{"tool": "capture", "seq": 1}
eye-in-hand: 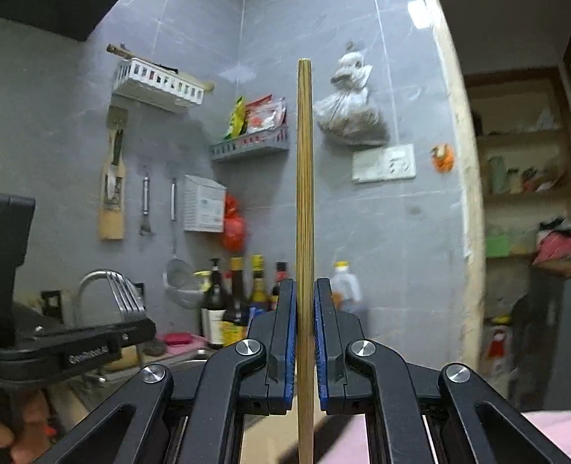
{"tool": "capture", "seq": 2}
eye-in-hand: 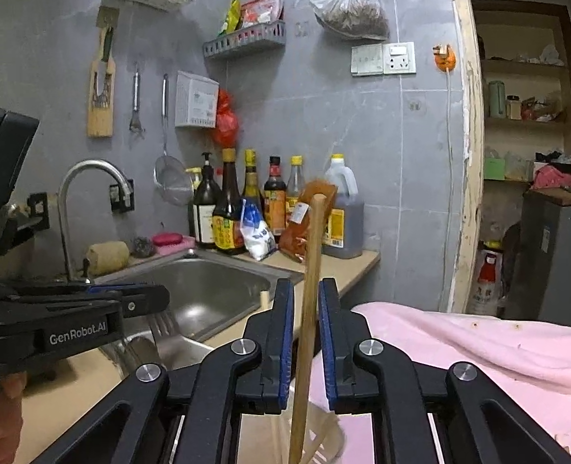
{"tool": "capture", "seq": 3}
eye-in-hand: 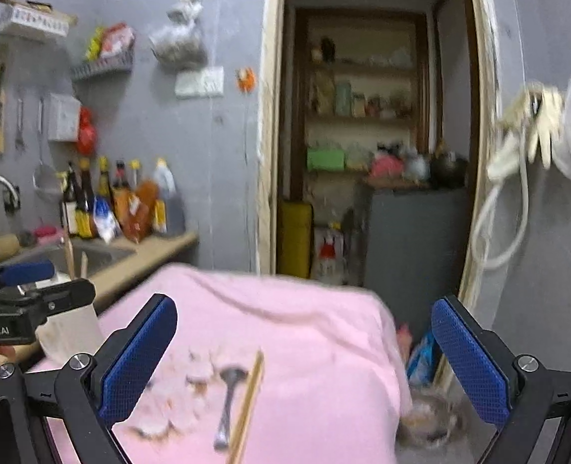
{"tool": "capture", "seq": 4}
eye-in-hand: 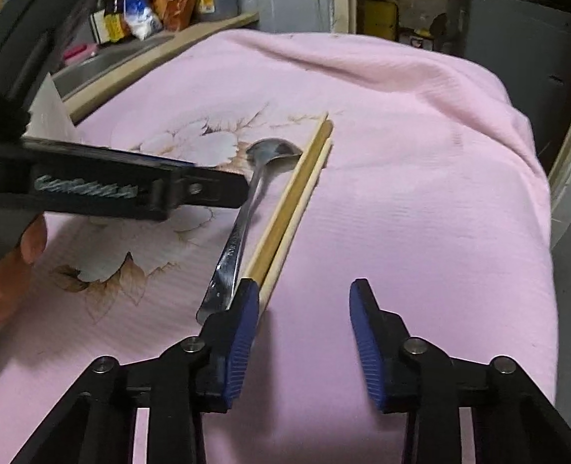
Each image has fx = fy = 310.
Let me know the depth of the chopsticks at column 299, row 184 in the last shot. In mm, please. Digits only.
194
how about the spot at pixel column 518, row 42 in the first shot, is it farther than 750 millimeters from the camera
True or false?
True
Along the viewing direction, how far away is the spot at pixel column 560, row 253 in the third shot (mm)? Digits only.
539
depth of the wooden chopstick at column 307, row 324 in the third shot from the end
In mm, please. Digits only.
114
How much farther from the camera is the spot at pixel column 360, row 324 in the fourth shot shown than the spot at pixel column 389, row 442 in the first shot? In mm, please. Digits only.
56
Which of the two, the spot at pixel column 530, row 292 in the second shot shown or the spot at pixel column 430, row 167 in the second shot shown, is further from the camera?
spot at pixel column 530, row 292 in the second shot shown
